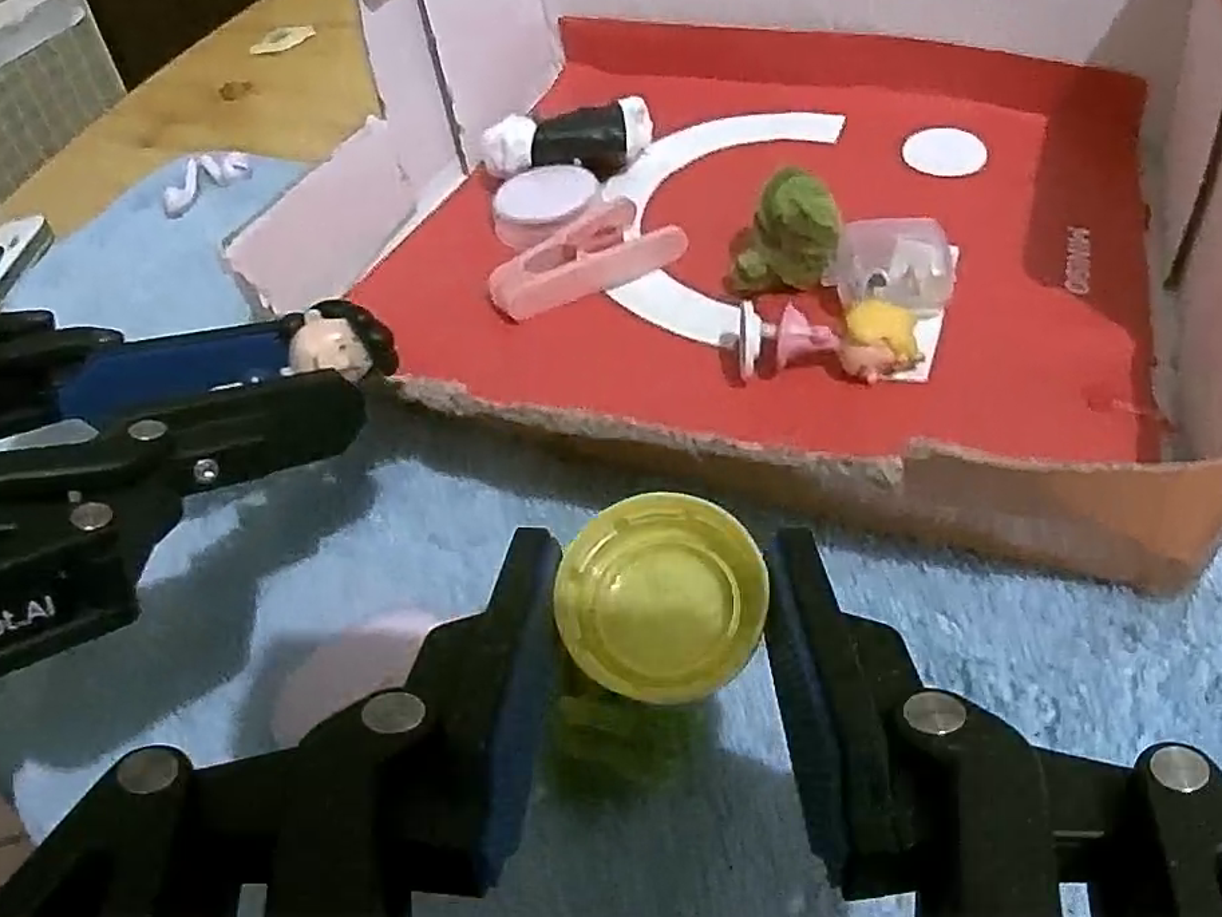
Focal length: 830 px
the on-screen vertical direction for getting the yellow cap at (659, 599) to the green fuzzy toy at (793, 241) is up
the green fuzzy toy is the destination; in depth from the camera, the yellow cap at (659, 599) goes farther
